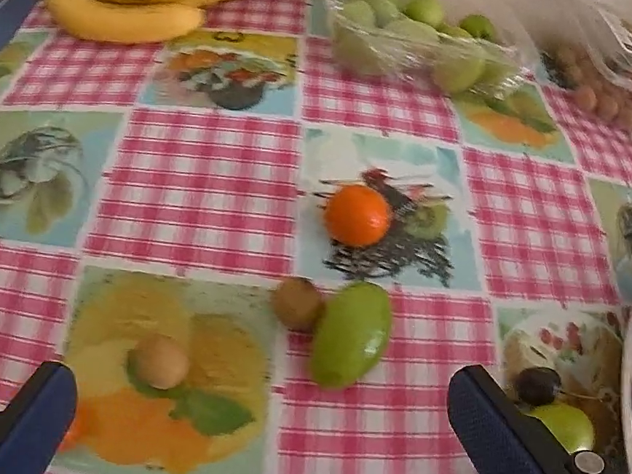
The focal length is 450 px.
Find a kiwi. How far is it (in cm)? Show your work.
Location: (299, 304)
Edges: (284, 326), (307, 279)
Size in pixels = √((307 - 284)² + (326 - 279)²) = 52 px
Physical size ≈ 2.6 cm
Distance = focal length · physical size / size in pixels = 450 · 2.6 / 52 = 22.5 cm
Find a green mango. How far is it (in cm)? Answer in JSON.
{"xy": [350, 334], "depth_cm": 20.0}
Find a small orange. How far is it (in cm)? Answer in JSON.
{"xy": [357, 215], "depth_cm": 24.2}
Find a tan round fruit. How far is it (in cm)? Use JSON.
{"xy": [163, 360], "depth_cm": 20.1}
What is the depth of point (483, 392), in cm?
9.0
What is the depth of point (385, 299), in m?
0.21
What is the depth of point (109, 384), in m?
0.21
